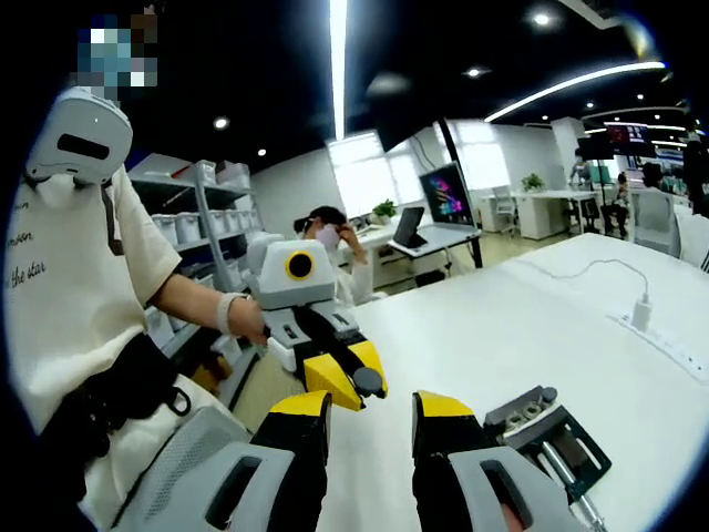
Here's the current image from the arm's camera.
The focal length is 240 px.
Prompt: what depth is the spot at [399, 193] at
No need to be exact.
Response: Around 408 cm

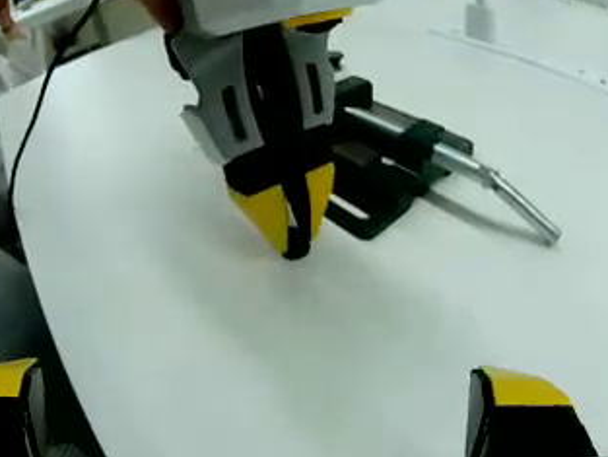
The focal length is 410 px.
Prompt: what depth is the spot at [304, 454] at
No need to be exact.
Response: Around 16 cm

